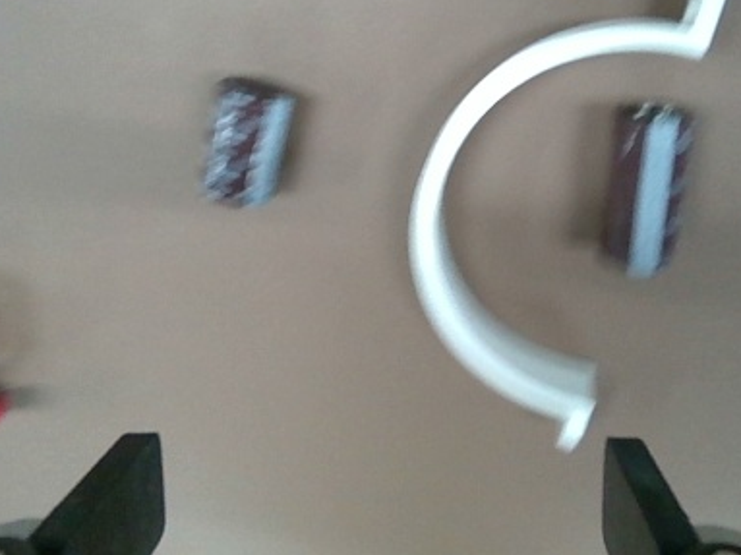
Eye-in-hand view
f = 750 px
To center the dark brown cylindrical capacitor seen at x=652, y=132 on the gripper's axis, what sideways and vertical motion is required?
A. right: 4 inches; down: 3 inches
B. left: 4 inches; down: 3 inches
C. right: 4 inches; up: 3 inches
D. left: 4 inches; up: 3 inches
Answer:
C
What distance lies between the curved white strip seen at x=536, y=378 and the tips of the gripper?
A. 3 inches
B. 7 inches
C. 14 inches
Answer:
B
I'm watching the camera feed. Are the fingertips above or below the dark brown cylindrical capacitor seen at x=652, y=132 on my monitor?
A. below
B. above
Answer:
A
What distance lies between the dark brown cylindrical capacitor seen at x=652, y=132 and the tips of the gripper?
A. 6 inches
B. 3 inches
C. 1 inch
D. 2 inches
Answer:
A
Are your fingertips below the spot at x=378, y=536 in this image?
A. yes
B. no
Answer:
B
